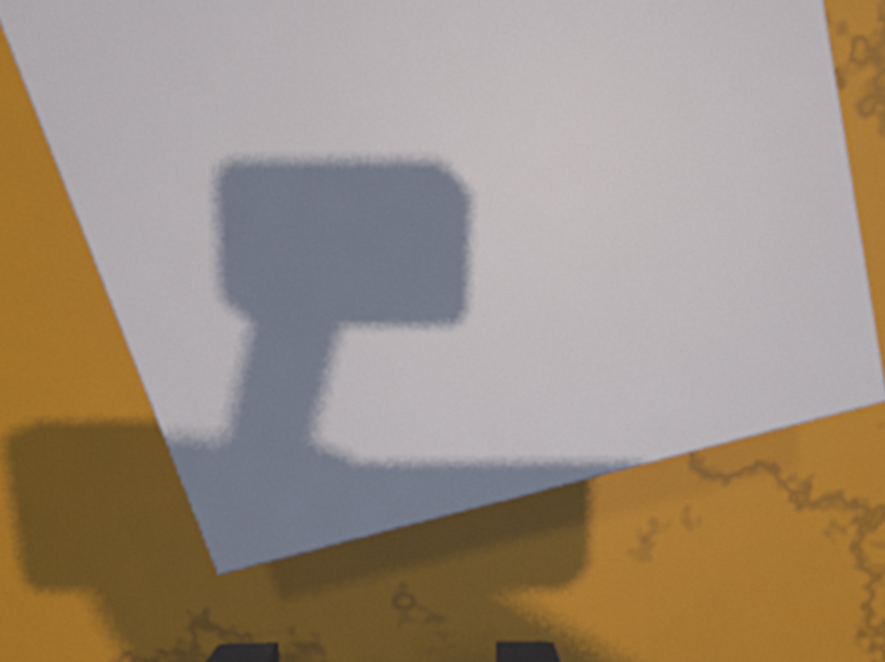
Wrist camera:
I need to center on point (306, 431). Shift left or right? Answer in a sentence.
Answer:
That's left.
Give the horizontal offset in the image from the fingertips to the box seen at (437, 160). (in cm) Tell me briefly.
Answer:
Looks like 0.5 centimeters to the right.
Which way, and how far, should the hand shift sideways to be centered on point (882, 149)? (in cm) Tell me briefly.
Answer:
About 10.5 centimeters to the right.
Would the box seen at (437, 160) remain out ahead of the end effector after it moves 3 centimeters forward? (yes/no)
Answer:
Yes.
